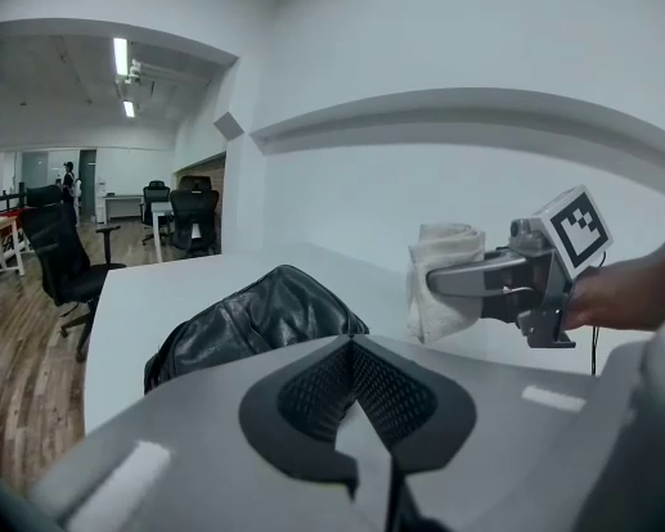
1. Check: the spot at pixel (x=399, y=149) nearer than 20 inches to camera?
no
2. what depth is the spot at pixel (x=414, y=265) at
8.2 inches
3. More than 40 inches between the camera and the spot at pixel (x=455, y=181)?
no
